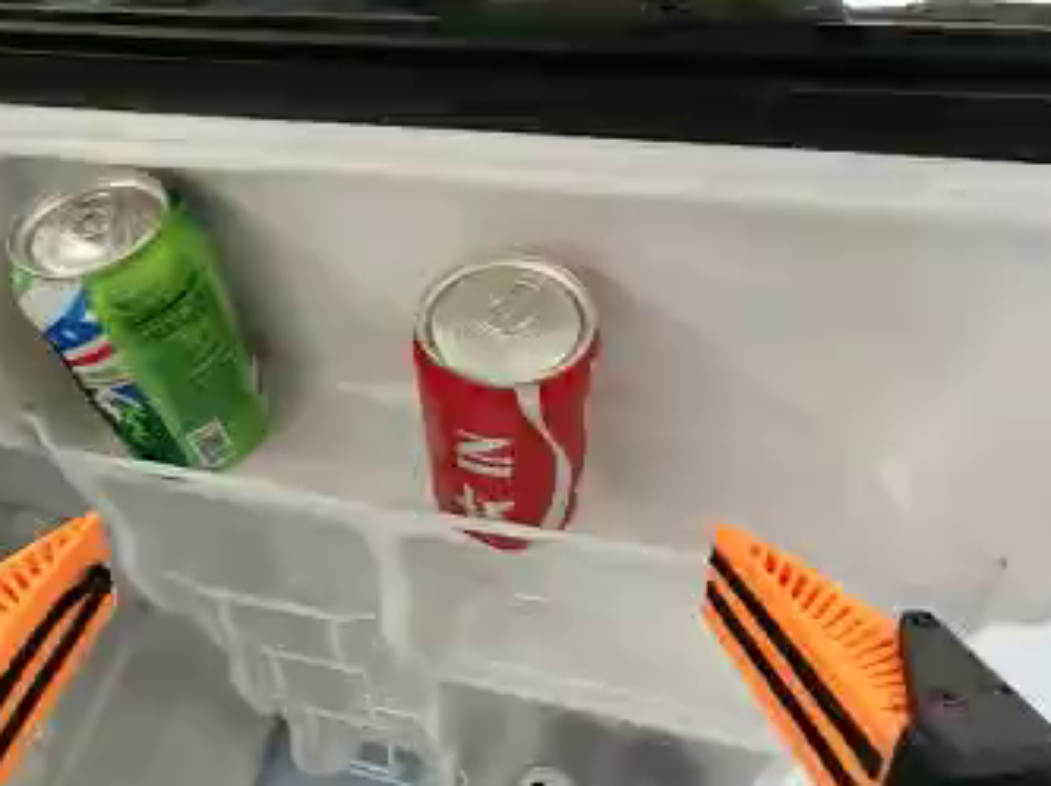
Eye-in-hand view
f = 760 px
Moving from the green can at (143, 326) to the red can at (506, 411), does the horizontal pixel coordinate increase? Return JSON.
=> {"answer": "yes"}
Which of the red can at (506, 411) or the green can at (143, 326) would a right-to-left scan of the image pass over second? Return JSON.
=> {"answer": "the green can"}
